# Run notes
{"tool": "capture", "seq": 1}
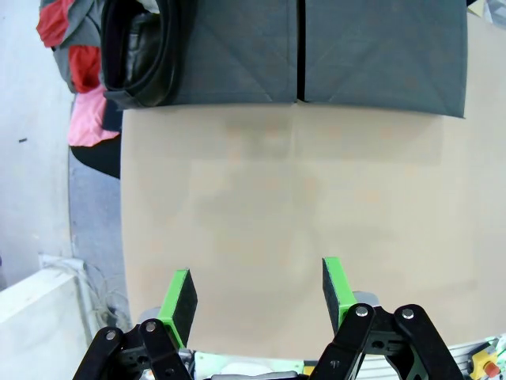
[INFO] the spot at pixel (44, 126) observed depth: 130.3 centimeters
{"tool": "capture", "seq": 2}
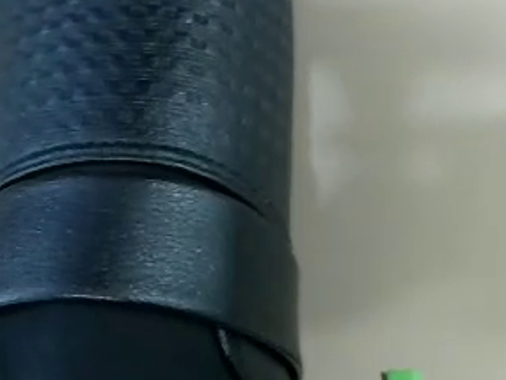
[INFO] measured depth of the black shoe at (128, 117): 11.3 centimeters
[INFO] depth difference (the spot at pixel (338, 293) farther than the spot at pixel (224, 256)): 8.2 centimeters
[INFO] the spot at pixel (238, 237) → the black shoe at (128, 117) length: 2.9 centimeters
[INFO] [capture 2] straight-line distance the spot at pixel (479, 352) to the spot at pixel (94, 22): 15.0 centimeters
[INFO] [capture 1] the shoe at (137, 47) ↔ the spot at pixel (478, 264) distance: 58.5 centimeters
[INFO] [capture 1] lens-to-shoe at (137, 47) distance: 25.9 centimeters
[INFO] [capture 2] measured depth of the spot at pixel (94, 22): 12.0 centimeters
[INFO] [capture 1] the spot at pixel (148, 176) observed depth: 39.1 centimeters
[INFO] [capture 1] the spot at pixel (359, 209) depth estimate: 37.7 centimeters
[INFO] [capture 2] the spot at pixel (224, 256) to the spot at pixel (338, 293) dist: 8.9 centimeters
